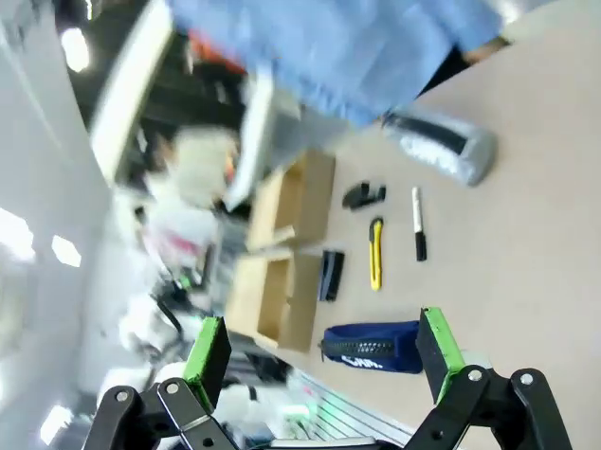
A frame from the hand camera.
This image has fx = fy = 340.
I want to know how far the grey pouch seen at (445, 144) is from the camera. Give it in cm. 44.4 cm
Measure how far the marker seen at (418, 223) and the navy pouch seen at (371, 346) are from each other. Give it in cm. 22.0 cm
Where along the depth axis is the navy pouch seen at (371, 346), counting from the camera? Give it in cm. 47.8 cm
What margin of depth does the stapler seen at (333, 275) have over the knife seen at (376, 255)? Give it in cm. 11.1 cm
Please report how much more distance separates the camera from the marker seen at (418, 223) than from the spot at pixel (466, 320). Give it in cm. 13.8 cm
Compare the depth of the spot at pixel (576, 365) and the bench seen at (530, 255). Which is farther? The bench seen at (530, 255)
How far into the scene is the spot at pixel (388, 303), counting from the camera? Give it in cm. 59.5 cm
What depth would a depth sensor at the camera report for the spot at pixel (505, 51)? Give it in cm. 44.3 cm
